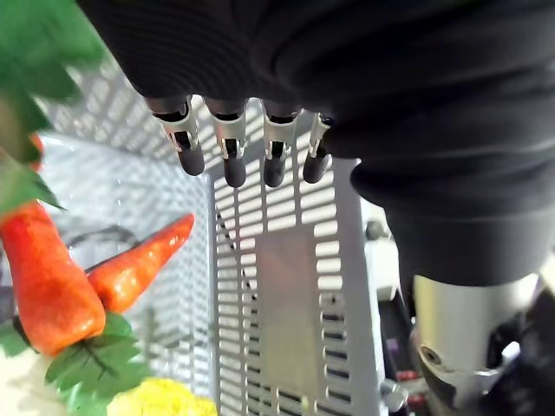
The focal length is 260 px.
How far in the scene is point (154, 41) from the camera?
70 millimetres

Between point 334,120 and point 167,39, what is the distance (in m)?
0.05

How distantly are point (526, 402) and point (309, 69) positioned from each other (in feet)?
0.46

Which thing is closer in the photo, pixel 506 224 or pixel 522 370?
pixel 506 224

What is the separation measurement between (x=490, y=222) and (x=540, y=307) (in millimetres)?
67

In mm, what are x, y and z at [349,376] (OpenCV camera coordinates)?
(49, 122, 198)

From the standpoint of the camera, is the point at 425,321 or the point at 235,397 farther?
the point at 235,397

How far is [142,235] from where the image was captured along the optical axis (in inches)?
11.25

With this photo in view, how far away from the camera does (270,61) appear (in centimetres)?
6.1

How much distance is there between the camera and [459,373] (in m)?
0.11

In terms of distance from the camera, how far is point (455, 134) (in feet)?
0.17

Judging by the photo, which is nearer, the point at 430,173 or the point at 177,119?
the point at 430,173

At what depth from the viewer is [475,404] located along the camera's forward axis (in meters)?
0.11

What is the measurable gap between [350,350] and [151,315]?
0.699 feet

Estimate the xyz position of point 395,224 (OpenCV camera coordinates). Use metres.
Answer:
(0.034, 0.003, 0.079)

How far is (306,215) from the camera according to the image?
23.9 cm

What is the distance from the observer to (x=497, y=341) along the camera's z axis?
9.3cm
